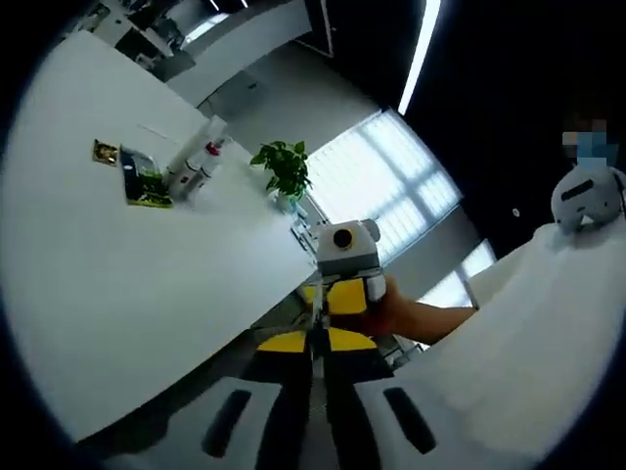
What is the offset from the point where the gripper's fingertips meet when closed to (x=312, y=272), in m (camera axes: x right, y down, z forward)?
(-0.019, 0.140, 0.920)

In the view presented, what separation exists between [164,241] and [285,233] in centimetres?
78.1

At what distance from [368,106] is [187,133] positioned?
2.794m

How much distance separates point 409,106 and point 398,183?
106.2 cm

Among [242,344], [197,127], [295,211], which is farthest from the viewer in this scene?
[295,211]

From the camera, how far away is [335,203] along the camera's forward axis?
2.640 m

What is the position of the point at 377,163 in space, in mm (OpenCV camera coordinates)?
(812, -973, 2584)

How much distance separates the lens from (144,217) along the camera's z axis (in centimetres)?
25.5

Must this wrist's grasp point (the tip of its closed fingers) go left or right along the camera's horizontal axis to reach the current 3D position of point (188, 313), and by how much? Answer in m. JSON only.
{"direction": "left", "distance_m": 0.184}

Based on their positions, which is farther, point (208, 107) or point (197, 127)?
point (208, 107)

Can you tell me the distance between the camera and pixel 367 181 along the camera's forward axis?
8.522 ft

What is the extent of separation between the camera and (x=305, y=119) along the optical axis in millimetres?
2662

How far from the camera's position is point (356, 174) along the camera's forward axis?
2614mm

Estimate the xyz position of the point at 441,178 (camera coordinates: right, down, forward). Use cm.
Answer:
(176.4, -79.9, 245.6)

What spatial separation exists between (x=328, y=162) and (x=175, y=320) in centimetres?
270.7

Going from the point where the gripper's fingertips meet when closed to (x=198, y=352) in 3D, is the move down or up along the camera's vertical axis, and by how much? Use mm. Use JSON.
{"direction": "down", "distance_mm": 107}

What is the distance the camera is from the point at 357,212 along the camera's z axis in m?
2.606

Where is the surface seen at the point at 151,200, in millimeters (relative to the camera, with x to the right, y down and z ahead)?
(-305, -65, 286)

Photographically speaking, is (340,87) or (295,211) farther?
(340,87)

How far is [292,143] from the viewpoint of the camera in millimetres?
2678

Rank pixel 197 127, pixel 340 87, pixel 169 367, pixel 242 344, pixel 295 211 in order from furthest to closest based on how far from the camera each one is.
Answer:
1. pixel 340 87
2. pixel 295 211
3. pixel 197 127
4. pixel 242 344
5. pixel 169 367

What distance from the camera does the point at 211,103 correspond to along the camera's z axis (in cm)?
279.9

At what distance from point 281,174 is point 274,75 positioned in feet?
9.503

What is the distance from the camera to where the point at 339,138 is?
263.8 cm

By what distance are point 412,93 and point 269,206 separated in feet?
6.733

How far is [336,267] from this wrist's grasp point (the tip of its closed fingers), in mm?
134

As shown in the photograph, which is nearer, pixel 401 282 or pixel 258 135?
pixel 401 282
